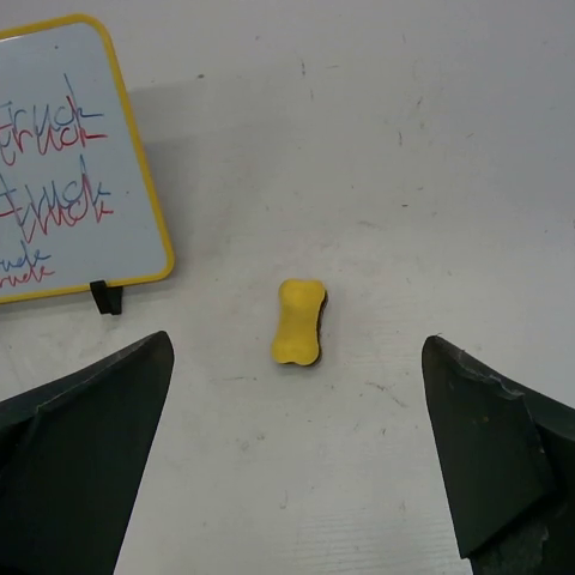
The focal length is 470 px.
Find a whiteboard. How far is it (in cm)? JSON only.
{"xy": [44, 203], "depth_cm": 39.6}
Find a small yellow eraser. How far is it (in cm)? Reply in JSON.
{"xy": [303, 296], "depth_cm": 39.4}
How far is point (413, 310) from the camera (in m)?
0.395
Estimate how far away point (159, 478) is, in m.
0.392
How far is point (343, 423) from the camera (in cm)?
38.0
